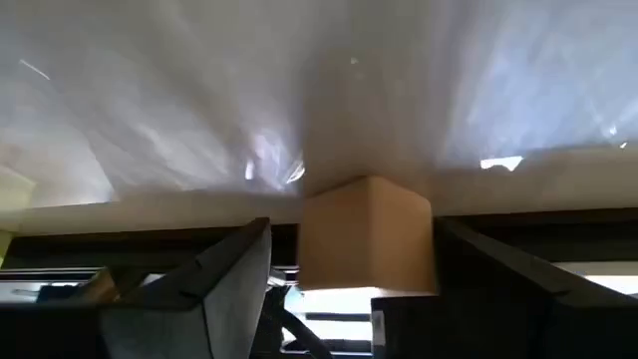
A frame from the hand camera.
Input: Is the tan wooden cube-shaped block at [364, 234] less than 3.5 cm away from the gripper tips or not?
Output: Yes.
